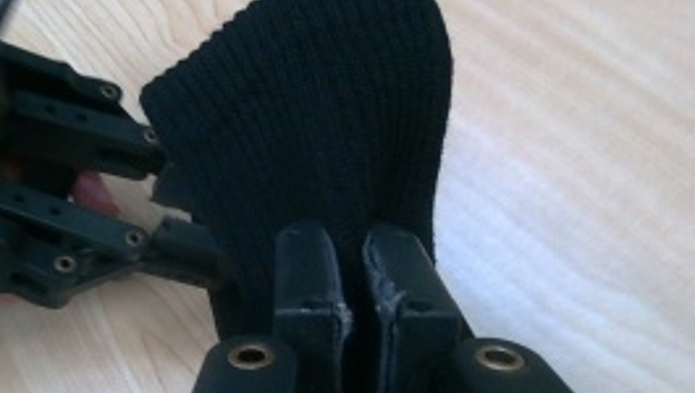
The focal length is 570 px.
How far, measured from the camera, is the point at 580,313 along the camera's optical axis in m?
0.192

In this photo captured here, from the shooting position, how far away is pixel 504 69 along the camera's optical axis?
0.831 ft

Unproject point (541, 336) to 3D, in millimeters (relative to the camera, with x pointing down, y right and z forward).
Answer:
(46, 62, 189)

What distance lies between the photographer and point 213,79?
4.21 inches

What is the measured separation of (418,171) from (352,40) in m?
0.029

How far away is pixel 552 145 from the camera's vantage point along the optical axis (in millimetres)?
229

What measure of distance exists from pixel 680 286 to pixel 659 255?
0.012 meters

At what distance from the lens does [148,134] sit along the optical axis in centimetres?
19.8

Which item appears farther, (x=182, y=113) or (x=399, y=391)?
(x=182, y=113)

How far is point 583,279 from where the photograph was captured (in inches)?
7.80

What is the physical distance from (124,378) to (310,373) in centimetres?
14.5

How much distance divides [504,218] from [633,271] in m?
0.044

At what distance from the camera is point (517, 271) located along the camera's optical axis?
0.202m

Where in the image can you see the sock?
[321,113]

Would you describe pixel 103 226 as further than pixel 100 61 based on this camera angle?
No

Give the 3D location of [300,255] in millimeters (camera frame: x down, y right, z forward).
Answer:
(9, -8, 89)

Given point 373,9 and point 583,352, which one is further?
point 583,352

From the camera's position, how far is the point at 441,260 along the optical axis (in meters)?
0.208
